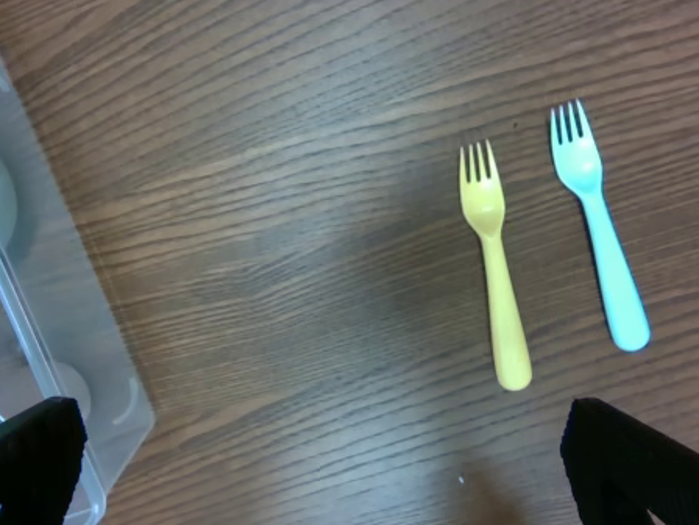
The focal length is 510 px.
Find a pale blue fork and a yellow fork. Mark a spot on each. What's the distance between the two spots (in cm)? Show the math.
Pale blue fork: pixel (574, 147), depth ≈ 29.7 cm
Yellow fork: pixel (481, 189), depth ≈ 30.9 cm
Difference across the image ≈ 5.7 cm
Depth difference = 30.9 - 29.7 = 1.2 cm
Distance = sqrt(difference across the image^2 + depth difference^2) = sqrt(5.7^2 + 1.2^2) = 5.8 cm
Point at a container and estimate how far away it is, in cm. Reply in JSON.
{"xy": [19, 321], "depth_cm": 25.6}
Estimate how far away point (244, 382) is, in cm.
35.5
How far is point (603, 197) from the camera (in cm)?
30.7
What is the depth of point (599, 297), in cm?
31.7
